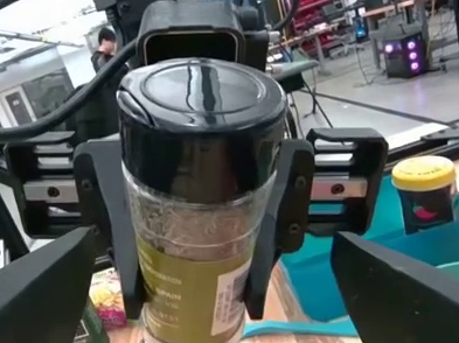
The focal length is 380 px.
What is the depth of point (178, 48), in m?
0.172
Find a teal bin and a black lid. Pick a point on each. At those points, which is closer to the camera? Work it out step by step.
Teal bin: pixel (445, 244), depth: about 33.5 cm
Black lid: pixel (201, 104), depth: about 9.1 cm
Depths: 9.1 < 33.5
Closer: black lid
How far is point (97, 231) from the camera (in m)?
0.182
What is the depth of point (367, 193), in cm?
18.7
